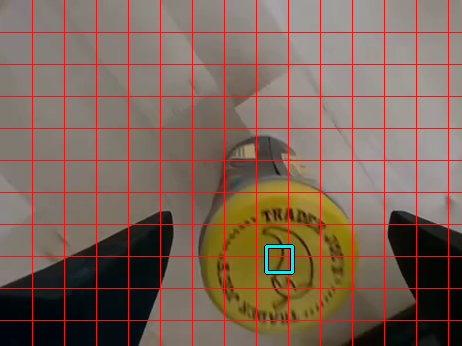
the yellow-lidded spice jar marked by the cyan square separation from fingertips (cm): 1.9
